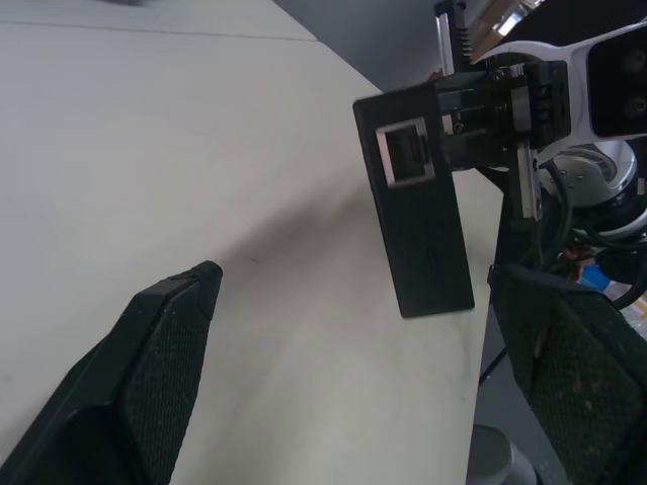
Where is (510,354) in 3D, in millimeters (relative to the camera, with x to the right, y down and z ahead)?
(42, 25, 88)

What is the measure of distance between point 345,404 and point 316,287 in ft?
0.23

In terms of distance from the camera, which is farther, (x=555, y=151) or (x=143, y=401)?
(x=555, y=151)

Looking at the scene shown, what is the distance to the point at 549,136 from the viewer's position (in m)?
0.16

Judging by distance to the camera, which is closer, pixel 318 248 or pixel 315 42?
pixel 318 248

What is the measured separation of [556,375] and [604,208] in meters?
0.29

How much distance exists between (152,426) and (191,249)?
0.496 ft

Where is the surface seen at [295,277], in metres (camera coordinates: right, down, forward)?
(-0.017, 0.021, 0.235)

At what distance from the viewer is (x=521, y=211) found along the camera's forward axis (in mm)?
176

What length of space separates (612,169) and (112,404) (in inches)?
12.91

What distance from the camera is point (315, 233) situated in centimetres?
27.6

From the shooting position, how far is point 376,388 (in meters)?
0.21

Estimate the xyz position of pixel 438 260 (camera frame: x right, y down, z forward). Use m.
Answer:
(0.032, 0.005, 0.110)

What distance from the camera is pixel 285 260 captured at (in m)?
0.24

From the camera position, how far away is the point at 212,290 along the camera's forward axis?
96 mm

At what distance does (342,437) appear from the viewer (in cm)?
18.1

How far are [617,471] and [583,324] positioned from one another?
2.2 centimetres

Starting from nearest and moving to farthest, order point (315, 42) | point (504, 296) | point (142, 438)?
point (142, 438), point (504, 296), point (315, 42)

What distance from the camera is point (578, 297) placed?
2.87 inches

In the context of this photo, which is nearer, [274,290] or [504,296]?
[504,296]

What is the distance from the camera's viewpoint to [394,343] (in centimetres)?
24.4

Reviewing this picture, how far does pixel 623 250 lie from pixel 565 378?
310 mm

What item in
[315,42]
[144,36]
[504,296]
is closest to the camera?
[504,296]
